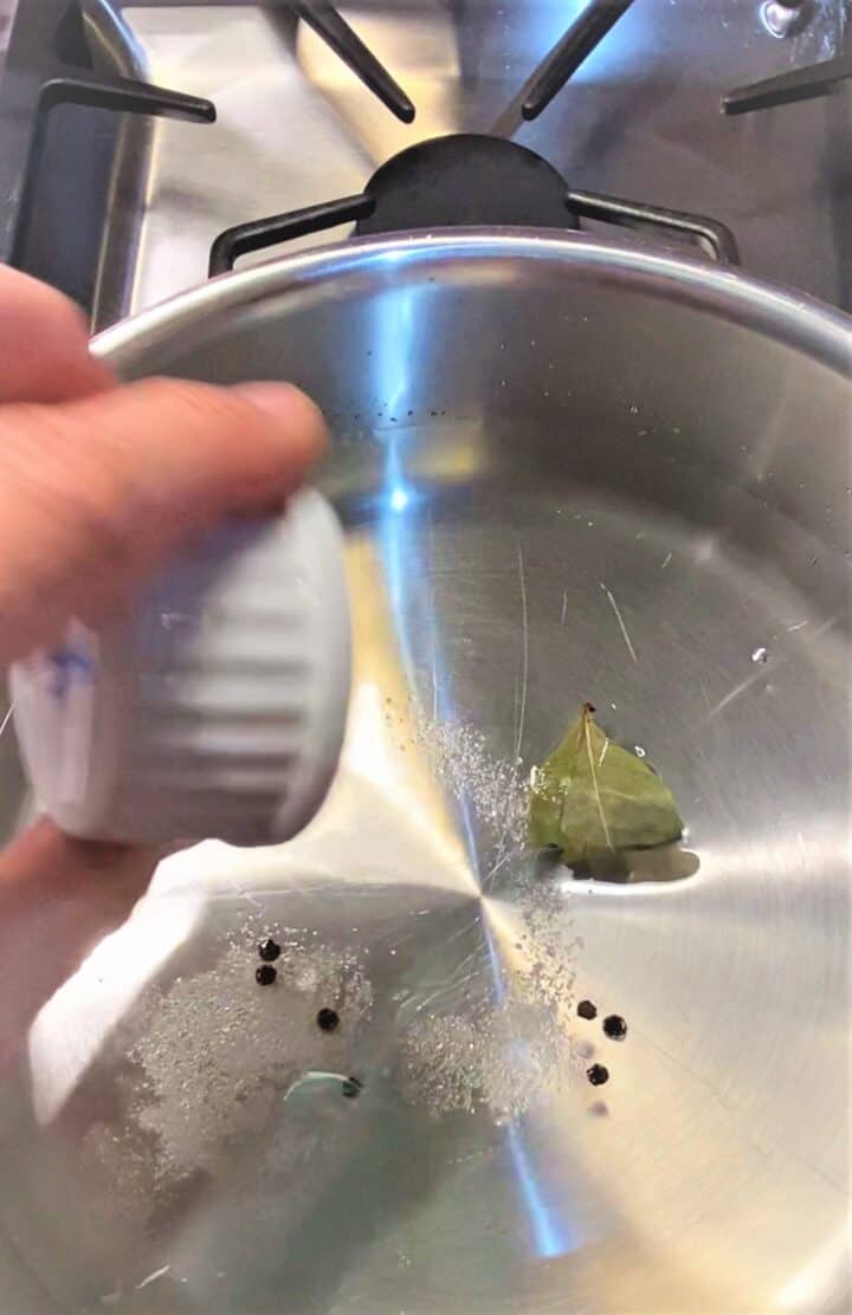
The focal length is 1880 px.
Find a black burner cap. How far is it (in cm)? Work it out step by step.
Position in the image: (465, 188)
Edge pixels: (368, 188), (562, 186)
Size in pixels = √((562 - 368)² + (188 - 186)²) = 194 px
True size ≈ 6.8 cm
Distance from the camera = focal length · true size / size in pixels = 1880 · 6.8 / 194 = 65.9 cm
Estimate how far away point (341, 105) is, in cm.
70.8
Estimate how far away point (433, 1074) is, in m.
0.607
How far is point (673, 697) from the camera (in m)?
0.668
